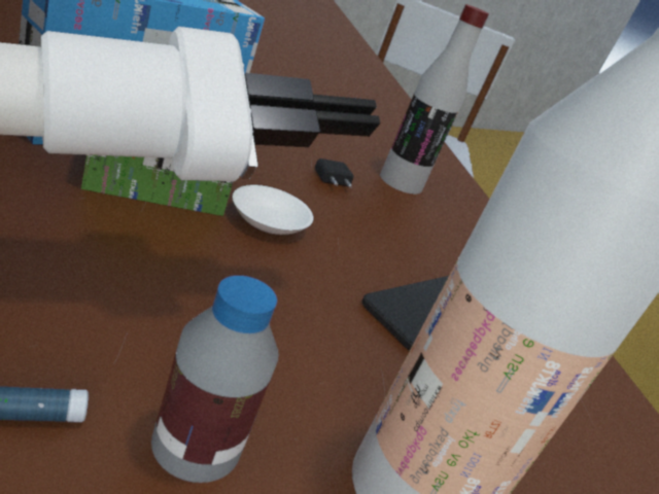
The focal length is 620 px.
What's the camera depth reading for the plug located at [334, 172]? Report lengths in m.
0.739
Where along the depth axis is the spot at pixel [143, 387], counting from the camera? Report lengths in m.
0.387
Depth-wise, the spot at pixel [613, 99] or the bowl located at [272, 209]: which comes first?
spot at pixel [613, 99]
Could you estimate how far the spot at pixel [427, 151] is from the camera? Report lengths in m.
0.779
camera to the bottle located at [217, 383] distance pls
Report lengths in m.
0.307
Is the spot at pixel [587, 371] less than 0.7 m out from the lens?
yep
